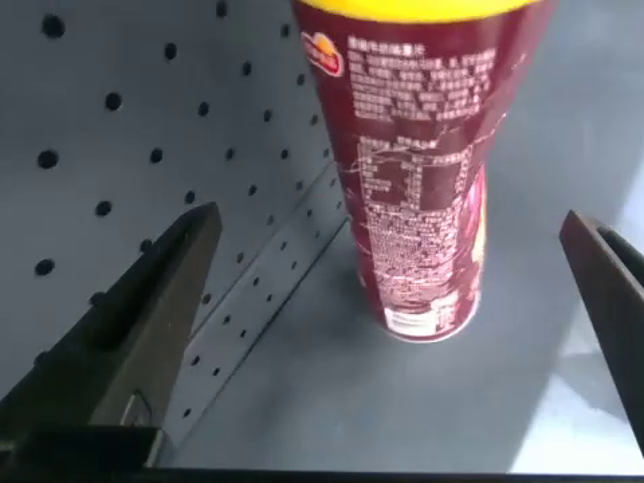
<question>Can you tell me whether pixel 530,130 or pixel 160,207 is closer to the camera? Answer in a sentence.</question>
<answer>Of pixel 530,130 and pixel 160,207, the lower depth value goes to pixel 160,207.</answer>
<question>Determine whether pixel 264,46 or pixel 332,42 is closer to the camera. Answer in a sentence.</question>
<answer>Of pixel 264,46 and pixel 332,42, the camera is closer to pixel 332,42.</answer>
<question>Does pixel 599,238 or pixel 242,287 sit farther from the camera? Answer in a sentence.</question>
<answer>In this photo, of pixel 599,238 and pixel 242,287, the more distant one is pixel 242,287.</answer>
